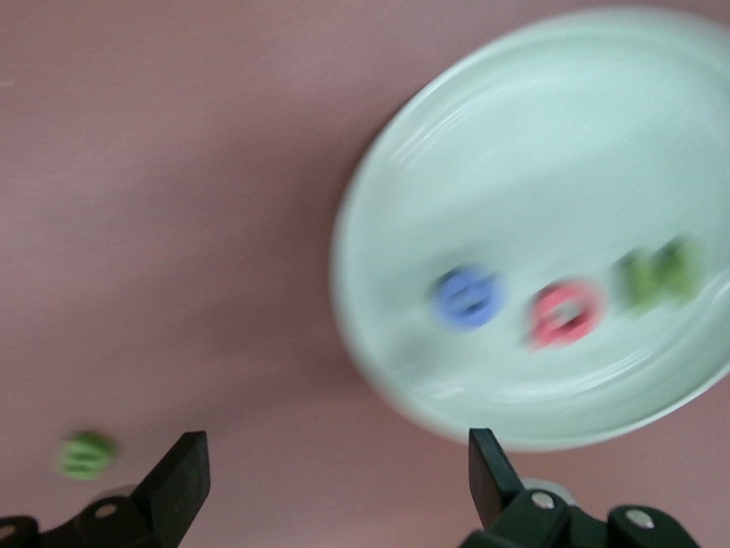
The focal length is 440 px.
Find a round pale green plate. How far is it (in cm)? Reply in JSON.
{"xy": [388, 376], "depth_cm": 21.6}
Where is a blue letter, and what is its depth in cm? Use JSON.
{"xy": [468, 297], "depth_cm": 21.9}
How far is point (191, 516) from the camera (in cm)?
13.4
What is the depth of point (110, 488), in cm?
29.4
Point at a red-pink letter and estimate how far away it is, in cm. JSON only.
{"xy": [564, 314], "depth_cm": 22.3}
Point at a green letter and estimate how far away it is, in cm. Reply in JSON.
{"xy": [659, 274], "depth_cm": 21.3}
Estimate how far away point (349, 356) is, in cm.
24.5
